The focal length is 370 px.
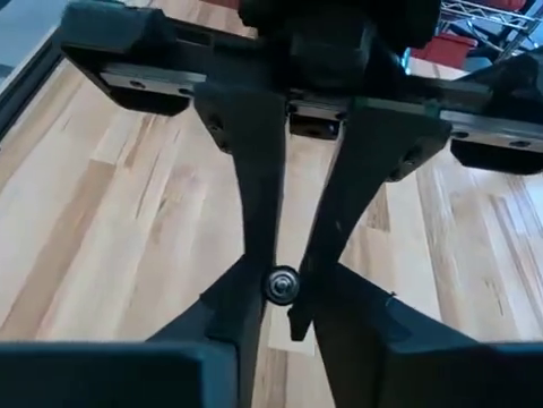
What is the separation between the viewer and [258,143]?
0.13 m

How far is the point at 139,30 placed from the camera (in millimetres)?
126

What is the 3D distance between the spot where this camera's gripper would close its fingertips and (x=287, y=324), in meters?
0.26

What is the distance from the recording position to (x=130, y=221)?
14.53 inches

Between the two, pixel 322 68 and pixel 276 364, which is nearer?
pixel 322 68

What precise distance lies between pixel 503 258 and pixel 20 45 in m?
2.02

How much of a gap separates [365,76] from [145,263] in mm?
284

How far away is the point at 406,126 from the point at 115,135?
0.38m

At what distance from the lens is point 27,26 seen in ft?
5.66

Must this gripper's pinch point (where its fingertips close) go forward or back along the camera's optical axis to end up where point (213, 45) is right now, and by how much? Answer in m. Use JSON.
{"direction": "forward", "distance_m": 0.029}

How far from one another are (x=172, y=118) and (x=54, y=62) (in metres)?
0.17

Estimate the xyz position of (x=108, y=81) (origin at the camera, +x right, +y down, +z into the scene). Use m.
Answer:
(-0.068, -0.051, 0.149)

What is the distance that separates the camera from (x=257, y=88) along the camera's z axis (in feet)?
0.42

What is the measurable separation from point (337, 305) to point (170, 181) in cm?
36.0

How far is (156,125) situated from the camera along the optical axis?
449 mm

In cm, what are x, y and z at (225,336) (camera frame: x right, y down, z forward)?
(-0.7, 2.1, 5.9)

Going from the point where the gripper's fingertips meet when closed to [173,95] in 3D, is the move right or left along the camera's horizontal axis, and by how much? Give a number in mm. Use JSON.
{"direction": "left", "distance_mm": 50}

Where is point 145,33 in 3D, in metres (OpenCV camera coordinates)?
(-0.045, -0.060, 0.127)

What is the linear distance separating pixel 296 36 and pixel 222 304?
99 millimetres

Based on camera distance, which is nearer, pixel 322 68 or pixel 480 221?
pixel 322 68

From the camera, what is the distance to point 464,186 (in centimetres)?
51.7

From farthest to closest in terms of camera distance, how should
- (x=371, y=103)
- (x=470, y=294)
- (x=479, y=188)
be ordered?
(x=479, y=188)
(x=470, y=294)
(x=371, y=103)

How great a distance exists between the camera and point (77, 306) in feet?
1.01

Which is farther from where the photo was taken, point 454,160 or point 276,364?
point 454,160

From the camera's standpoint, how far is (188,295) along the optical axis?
1.115 ft

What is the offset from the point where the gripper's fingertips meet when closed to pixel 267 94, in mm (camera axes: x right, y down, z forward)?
(-6, -57, 17)

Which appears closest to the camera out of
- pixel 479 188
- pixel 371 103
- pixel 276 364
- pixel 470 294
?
pixel 371 103
